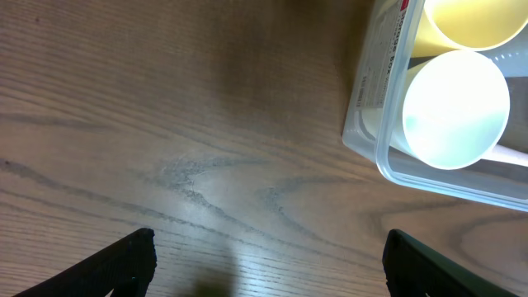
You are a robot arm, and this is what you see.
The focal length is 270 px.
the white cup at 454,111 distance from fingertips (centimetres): 16.9
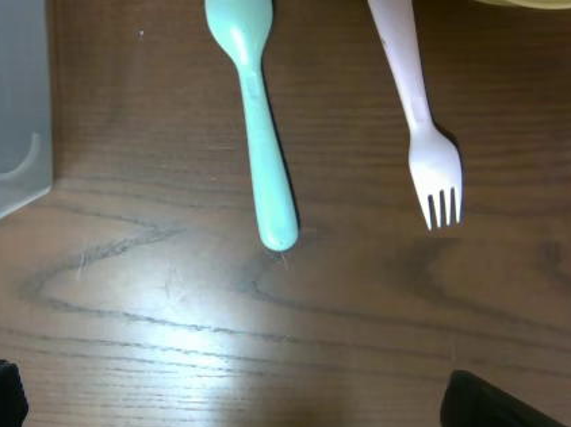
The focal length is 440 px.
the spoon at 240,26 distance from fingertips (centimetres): 19.3
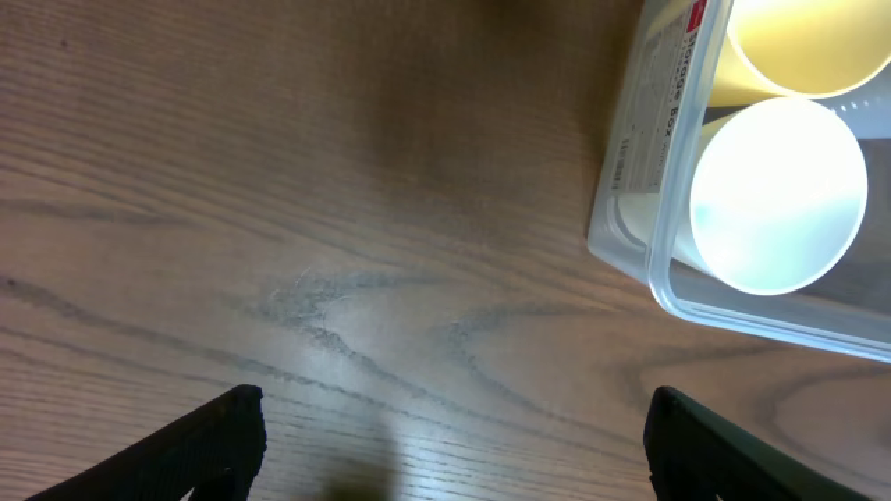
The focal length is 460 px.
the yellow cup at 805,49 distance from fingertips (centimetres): 21.9
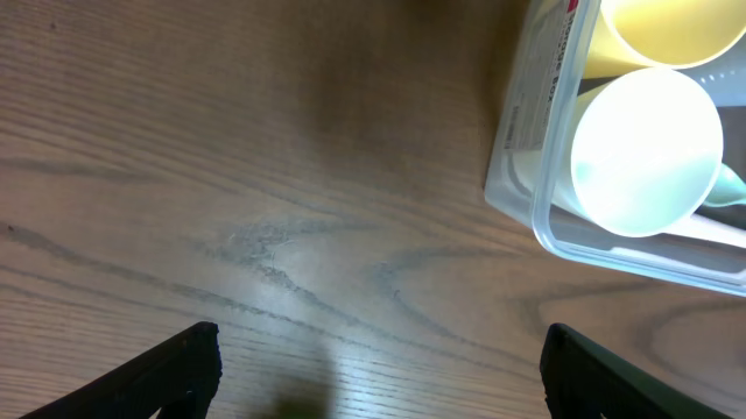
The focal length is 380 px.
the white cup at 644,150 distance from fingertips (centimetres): 17.0
